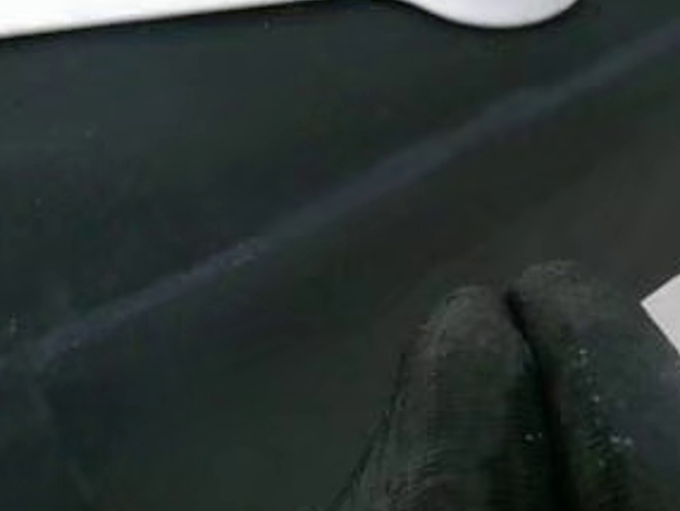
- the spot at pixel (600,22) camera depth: 26 cm
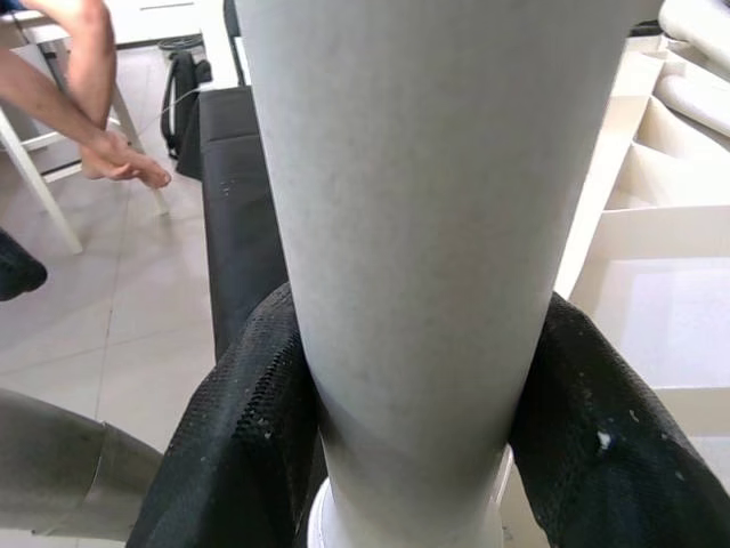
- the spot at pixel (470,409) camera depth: 6 cm
